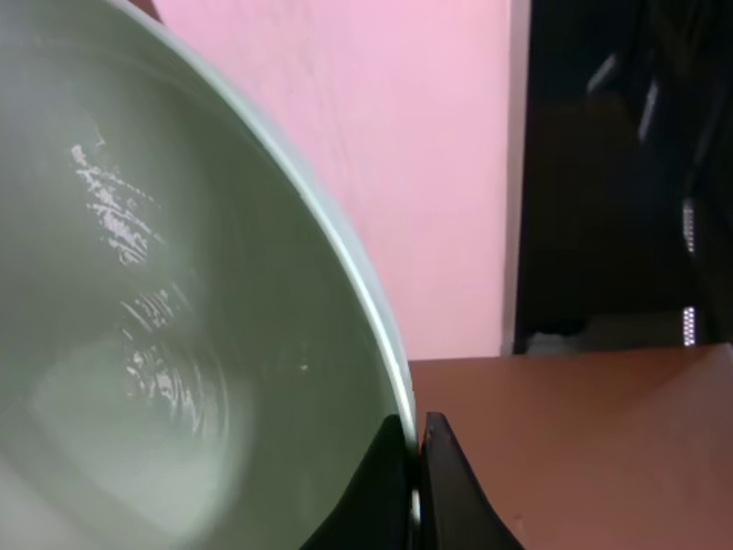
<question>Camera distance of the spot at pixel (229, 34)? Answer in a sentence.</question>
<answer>From the lens, the spot at pixel (229, 34) is about 514 mm away.</answer>
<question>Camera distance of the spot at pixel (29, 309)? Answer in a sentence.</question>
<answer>From the lens, the spot at pixel (29, 309) is about 155 mm away.</answer>
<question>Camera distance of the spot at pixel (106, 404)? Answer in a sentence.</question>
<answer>From the lens, the spot at pixel (106, 404) is about 156 mm away.</answer>
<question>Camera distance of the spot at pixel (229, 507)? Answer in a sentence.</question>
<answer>From the lens, the spot at pixel (229, 507) is about 147 mm away.</answer>
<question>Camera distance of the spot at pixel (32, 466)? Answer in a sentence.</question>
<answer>From the lens, the spot at pixel (32, 466) is about 169 mm away.</answer>
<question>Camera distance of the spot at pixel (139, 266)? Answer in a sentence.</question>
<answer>From the lens, the spot at pixel (139, 266) is about 138 mm away.</answer>
